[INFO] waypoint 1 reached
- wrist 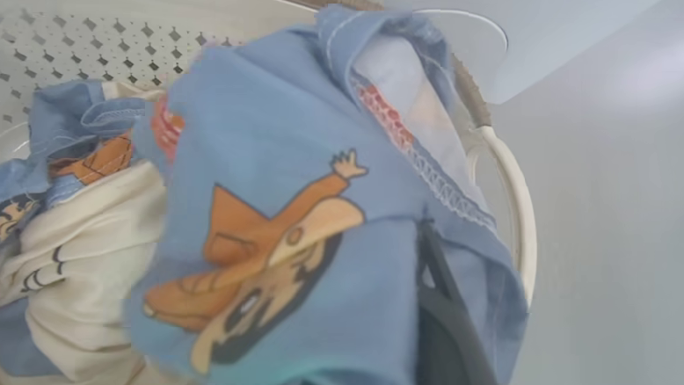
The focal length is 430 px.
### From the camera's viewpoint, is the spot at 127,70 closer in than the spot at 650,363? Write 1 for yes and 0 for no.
1

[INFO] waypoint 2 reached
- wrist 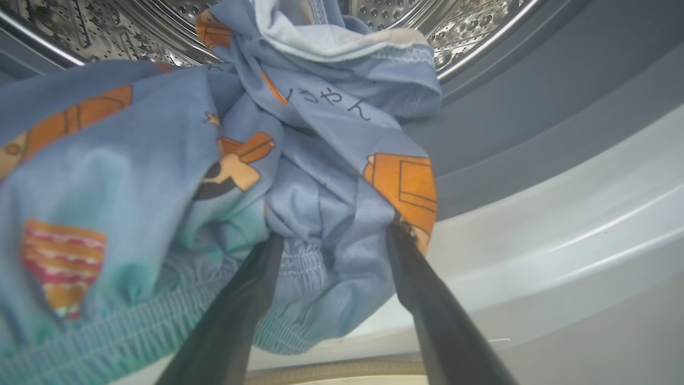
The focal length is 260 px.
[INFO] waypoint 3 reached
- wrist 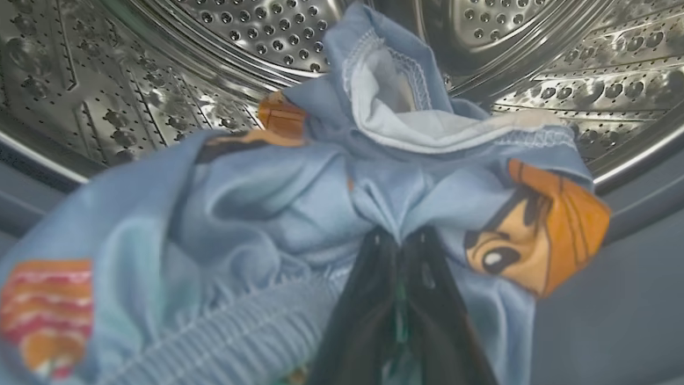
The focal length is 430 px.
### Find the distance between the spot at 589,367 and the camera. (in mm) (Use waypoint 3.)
117

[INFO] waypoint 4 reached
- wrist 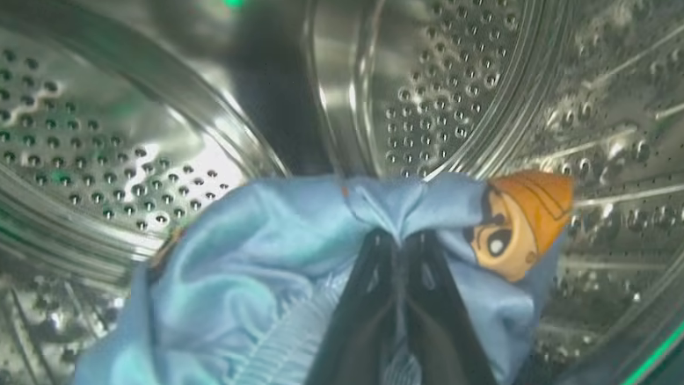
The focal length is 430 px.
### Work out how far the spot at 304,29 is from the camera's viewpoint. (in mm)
317

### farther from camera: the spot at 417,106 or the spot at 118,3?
spot at 417,106

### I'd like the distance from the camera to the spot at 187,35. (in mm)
315

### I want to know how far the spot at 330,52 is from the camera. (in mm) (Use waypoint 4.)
328

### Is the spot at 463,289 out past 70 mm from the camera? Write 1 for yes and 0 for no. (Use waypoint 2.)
1

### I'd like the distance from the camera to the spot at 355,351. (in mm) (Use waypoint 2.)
238

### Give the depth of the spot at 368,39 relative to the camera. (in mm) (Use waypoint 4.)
329

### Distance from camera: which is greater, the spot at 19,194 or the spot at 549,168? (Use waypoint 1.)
spot at 549,168

